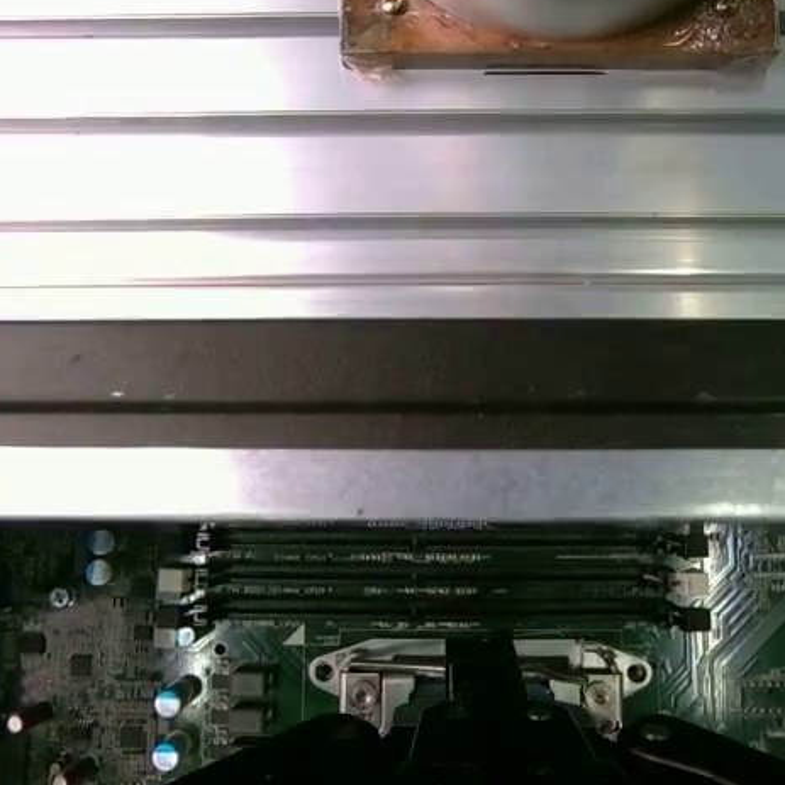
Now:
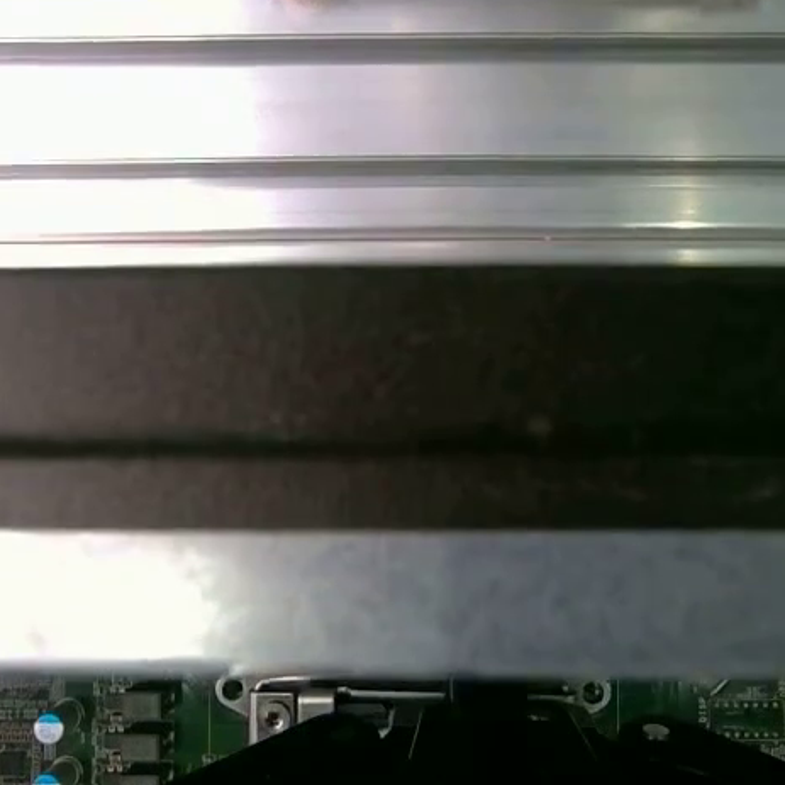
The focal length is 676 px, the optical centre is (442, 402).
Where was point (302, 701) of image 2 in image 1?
[386, 681]
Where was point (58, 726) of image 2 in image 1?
[175, 701]
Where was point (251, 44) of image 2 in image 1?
[328, 121]
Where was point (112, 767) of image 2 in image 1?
[218, 740]
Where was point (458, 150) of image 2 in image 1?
[505, 208]
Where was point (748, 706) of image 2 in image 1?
[771, 685]
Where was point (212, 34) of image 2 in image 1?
[295, 113]
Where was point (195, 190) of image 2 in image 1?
[280, 244]
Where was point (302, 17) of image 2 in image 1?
[373, 96]
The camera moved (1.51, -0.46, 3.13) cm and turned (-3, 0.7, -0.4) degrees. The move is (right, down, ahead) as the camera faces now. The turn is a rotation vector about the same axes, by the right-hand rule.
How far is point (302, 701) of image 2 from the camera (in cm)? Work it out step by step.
In image 1: (386, 681)
Lens distortion: small
Corrected for the turn = (386, 681) rotated by (3, -0.7, 0.4) degrees = (377, 640)
Parallax in x = 377 − 302 = 75 px
Pixels from centre = 377 − 442 = -65 px
Depth = (focal length × move right − pixels from centre × move ahead) ÷ parallax = (676 × 1.51 − (-65) × 3.13) ÷ 75 = (1020.76 − (-203.45)) ÷ 75 = 1224.21 ÷ 75 = 16.3 cm
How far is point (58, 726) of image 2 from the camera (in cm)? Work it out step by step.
In image 1: (175, 701)
Lens distortion: small
Corrected for the turn = (175, 701) rotated by (3, -0.7, 0.4) degrees = (169, 659)
Parallax in x = 169 − 58 = 111 px
Pixels from centre = 169 − 442 = -273 px
Depth = (focal length × move right − pixels from centre × move ahead) ÷ parallax = (676 × 1.51 − (-273) × 3.13) ÷ 111 = (1020.76 − (-854.49)) ÷ 111 = 1875.25 ÷ 111 = 16.9 cm
